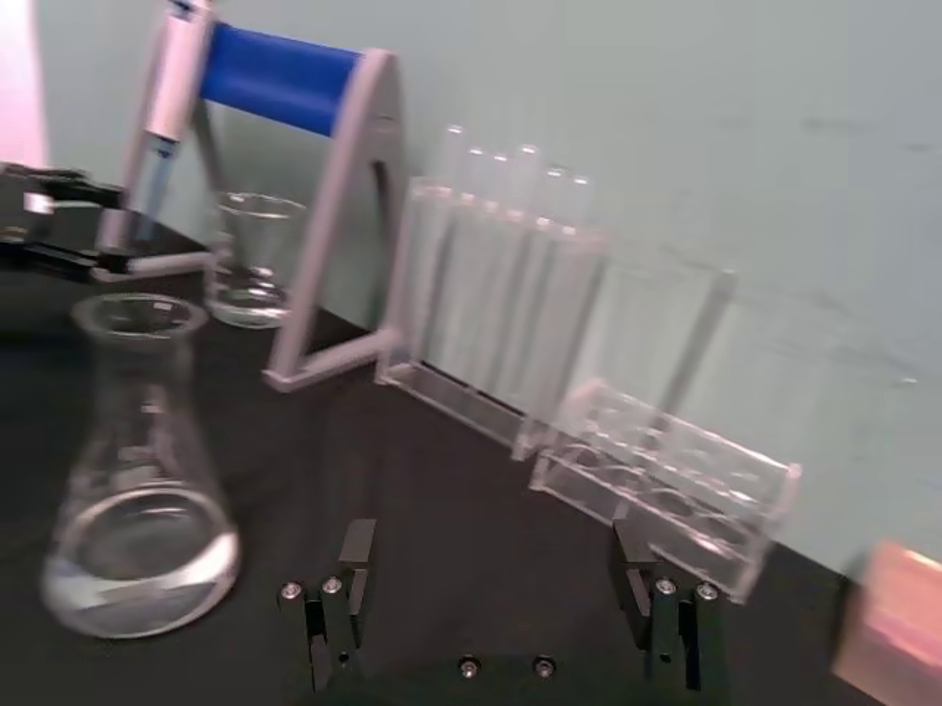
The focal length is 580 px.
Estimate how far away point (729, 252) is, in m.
0.407
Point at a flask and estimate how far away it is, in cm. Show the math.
Location: (142, 472)
Edges: (132, 637), (175, 297)
Size in the image = sqrt((175 - 132)^2 + (637 - 297)^2) = 343 px
Real size ≈ 15.7 cm
Distance from the camera = focal length * real size / size in the image = 580 * 15.7 / 343 = 26.5 cm
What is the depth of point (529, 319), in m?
0.507
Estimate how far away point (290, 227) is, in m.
0.555
